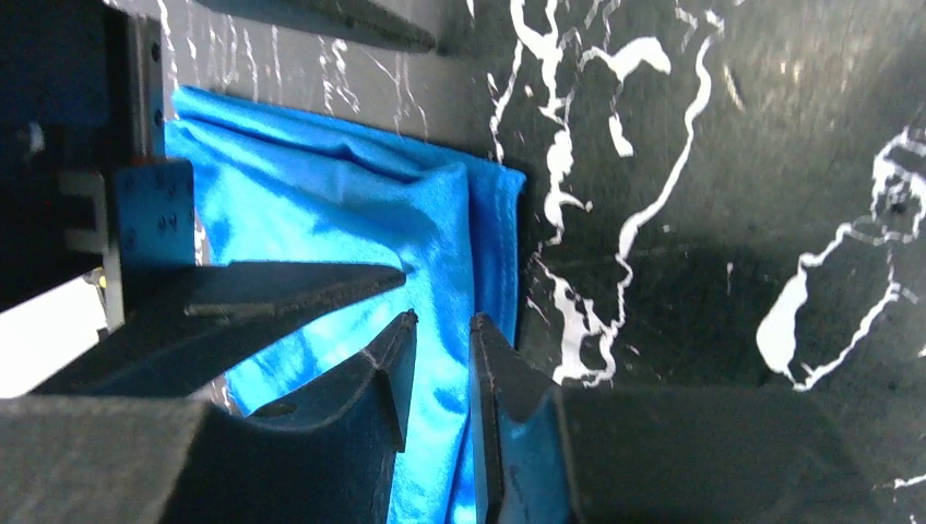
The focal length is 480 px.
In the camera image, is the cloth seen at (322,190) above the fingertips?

yes

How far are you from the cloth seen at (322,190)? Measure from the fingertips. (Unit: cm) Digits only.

10.1

